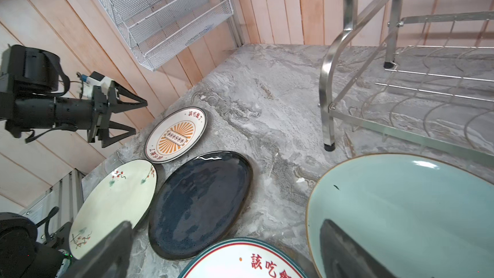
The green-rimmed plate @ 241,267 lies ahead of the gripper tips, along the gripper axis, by 7.8 cm.
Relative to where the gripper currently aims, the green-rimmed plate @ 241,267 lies 1.7 cm to the right and 17.3 cm down.
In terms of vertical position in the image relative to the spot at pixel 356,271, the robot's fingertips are further up.
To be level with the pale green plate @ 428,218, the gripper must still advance 8.2 cm.
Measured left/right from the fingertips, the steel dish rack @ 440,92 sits 33.9 cm to the right.
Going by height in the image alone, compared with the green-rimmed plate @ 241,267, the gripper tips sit higher.
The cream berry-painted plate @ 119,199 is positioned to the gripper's left.
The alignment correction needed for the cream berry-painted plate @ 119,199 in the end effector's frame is 24.4 cm to the left and 24.7 cm down.
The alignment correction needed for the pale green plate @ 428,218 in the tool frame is 21.7 cm to the right and 9.2 cm down.
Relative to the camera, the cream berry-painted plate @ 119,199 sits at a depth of 42.9 cm.
